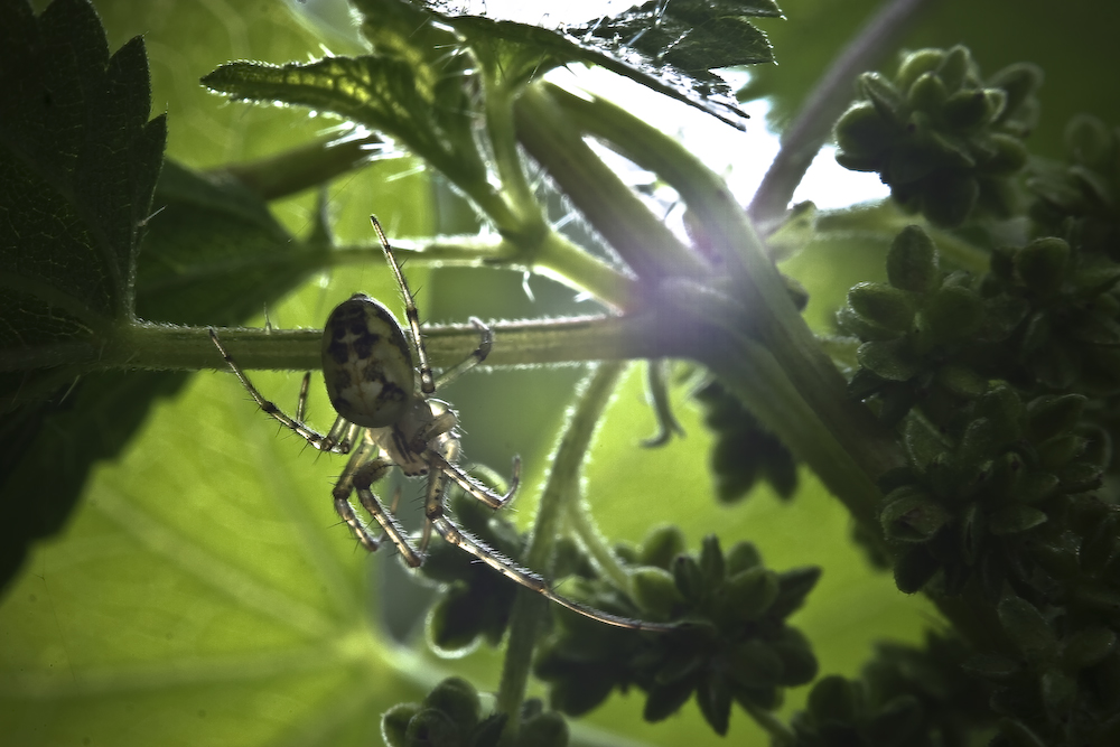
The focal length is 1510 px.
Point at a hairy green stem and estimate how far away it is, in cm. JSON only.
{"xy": [308, 346], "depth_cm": 4.3}
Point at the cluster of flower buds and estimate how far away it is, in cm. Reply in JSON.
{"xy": [943, 133], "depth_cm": 4.5}
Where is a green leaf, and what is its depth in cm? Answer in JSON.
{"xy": [381, 100], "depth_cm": 4.5}
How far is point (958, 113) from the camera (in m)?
0.045
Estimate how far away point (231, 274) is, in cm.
5.4
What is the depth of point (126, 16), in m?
0.065
